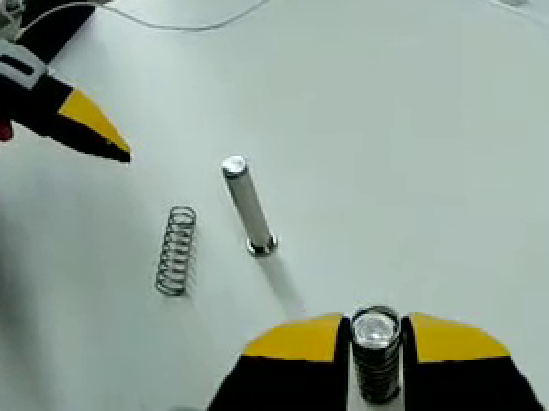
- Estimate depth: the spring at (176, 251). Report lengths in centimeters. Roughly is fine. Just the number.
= 23
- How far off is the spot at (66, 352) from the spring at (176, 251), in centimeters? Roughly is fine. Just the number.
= 9
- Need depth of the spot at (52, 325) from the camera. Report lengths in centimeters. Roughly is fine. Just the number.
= 21
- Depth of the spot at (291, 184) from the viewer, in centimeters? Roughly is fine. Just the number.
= 25
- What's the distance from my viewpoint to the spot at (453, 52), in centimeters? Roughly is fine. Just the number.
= 33
